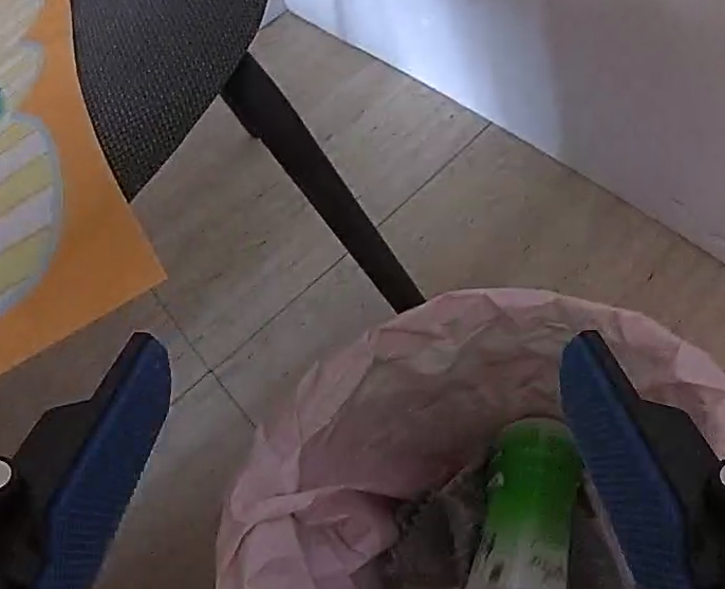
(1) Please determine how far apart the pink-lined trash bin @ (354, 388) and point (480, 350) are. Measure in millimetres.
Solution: 74 millimetres.
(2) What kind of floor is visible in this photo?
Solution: It is a beige floor made of large tiles with thin dark seams.
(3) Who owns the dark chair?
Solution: Can't tell from the photo.
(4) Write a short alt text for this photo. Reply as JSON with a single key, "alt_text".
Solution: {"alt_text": "A gripper with blue fingertips above a bin lined with a crinkled pink bag, next to a dark chair and an orange sheet with a striped design."}
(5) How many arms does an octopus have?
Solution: An octopus has eight arms.
